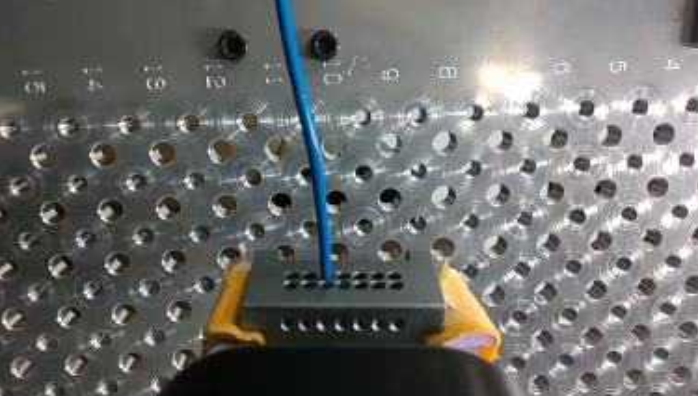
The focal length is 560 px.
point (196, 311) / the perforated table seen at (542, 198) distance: 14 cm
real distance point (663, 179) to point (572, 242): 4 cm
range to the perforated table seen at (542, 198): 21 cm
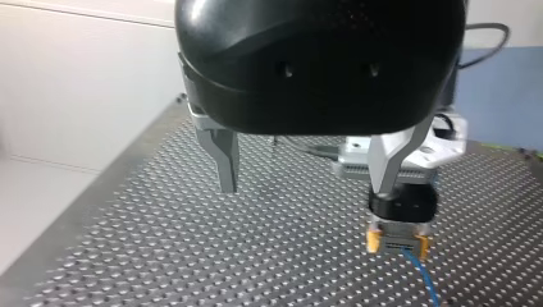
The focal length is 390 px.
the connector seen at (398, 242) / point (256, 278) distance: 18 cm
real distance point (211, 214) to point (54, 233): 21 cm
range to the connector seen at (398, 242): 43 cm
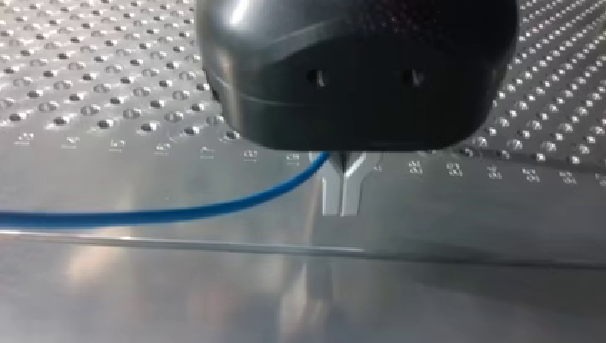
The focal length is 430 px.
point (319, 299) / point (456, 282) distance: 5 cm
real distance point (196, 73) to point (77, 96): 6 cm
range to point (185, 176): 19 cm
